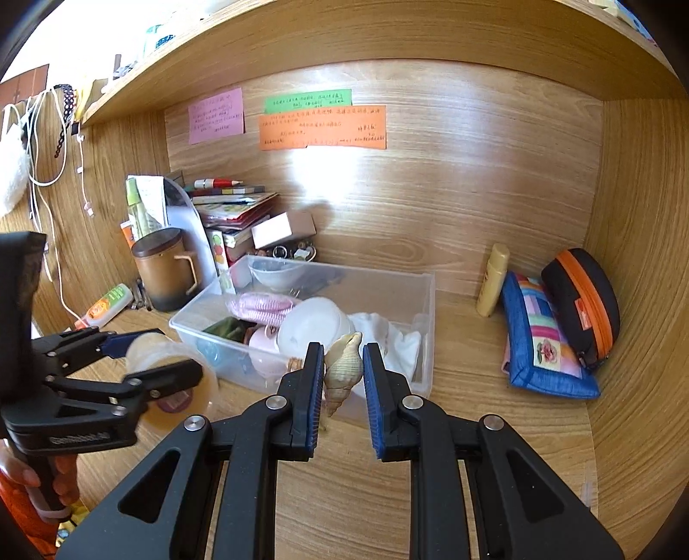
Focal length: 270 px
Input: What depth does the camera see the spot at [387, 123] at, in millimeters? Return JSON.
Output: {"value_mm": 308}
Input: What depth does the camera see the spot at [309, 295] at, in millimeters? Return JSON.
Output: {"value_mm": 365}
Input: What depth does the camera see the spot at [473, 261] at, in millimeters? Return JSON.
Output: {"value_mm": 363}
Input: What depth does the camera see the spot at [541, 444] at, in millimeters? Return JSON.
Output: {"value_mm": 173}
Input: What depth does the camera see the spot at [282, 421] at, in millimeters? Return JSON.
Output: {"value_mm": 70}
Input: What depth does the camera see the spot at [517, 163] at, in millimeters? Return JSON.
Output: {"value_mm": 268}
